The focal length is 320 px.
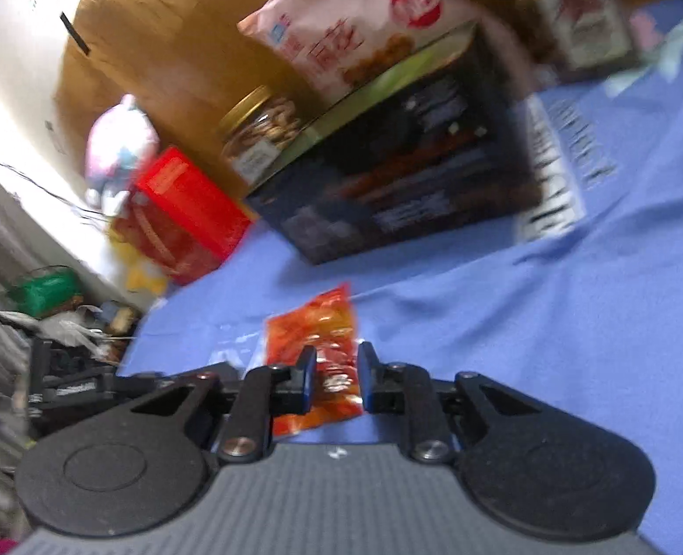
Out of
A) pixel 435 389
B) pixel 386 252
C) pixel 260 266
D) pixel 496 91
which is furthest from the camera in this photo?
pixel 260 266

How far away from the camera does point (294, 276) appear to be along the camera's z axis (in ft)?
0.903

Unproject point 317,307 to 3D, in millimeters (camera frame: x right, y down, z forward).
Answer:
(-15, 19, 202)

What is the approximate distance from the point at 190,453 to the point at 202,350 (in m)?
0.278

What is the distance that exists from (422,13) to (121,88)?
48.8 centimetres

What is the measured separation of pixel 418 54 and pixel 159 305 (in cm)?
61.4

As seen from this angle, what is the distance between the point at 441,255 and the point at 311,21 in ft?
0.769

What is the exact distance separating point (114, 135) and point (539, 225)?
511 mm

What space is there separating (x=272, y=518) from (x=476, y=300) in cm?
11.4

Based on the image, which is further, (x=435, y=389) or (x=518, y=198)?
(x=518, y=198)

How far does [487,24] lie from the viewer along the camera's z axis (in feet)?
0.564

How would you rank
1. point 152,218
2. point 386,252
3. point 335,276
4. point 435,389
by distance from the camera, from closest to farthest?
point 435,389, point 386,252, point 335,276, point 152,218

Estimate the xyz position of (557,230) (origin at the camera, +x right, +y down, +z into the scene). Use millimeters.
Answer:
(97, -21, 122)

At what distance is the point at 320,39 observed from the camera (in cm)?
23.1

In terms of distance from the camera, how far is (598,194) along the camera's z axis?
0.112 meters

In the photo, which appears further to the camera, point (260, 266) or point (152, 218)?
point (152, 218)

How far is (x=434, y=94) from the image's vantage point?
115mm

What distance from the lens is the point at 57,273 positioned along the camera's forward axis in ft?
2.263

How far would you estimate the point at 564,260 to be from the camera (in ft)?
0.345

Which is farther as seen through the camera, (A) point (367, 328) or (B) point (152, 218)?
(B) point (152, 218)

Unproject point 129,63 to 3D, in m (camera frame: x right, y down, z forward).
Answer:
(-0.325, -0.330, 0.338)

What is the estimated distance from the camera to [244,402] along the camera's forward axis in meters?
0.073

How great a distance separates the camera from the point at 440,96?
11.5cm
